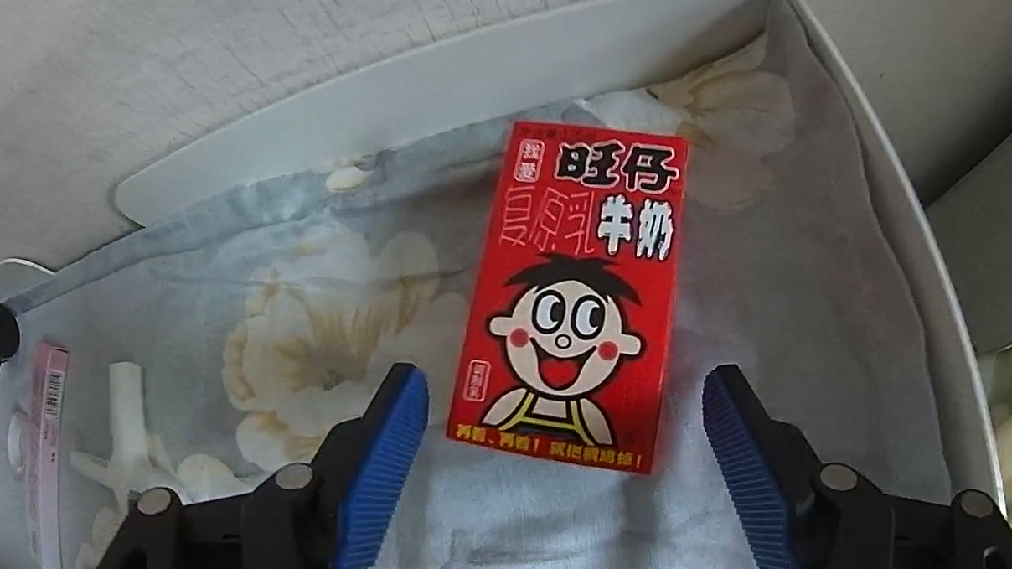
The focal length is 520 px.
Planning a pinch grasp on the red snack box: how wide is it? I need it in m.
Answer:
Probably around 0.050 m.
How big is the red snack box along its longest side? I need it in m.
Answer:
0.086 m or so.
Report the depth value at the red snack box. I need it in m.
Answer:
About 0.122 m.
